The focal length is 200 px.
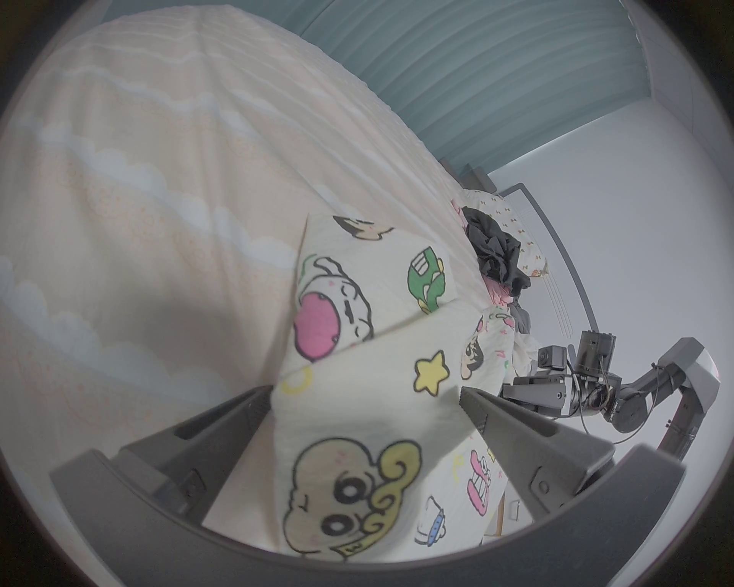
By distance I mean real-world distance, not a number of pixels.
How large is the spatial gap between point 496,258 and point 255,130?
2.004 feet

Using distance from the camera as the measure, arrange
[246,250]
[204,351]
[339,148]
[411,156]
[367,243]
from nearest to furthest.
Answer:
[204,351], [246,250], [367,243], [339,148], [411,156]

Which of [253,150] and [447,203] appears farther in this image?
[447,203]

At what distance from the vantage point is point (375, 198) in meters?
0.206

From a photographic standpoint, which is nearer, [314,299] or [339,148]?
[314,299]

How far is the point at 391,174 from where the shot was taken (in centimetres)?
27.7

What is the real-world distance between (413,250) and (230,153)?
0.125 metres

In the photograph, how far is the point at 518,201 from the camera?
1.149 metres

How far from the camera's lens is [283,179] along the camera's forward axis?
107 millimetres

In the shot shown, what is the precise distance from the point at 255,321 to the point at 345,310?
1.57 inches

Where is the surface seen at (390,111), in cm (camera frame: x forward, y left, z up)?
(65.9, -10.2, 78.3)

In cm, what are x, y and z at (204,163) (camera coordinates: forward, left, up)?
(7.5, 8.7, 7.0)

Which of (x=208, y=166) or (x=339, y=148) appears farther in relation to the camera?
(x=339, y=148)

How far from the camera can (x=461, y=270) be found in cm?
35.5

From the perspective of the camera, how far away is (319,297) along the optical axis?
82 millimetres

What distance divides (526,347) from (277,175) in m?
0.750

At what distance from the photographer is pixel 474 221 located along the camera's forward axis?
69.1cm

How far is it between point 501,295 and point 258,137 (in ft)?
2.156

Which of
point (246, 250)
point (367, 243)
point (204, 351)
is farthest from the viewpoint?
point (367, 243)

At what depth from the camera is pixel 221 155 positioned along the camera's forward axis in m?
0.082

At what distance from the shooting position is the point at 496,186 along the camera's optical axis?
1342mm

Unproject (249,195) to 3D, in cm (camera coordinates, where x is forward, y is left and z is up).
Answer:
(9.0, 6.3, 5.3)

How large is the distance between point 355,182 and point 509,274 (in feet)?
1.717
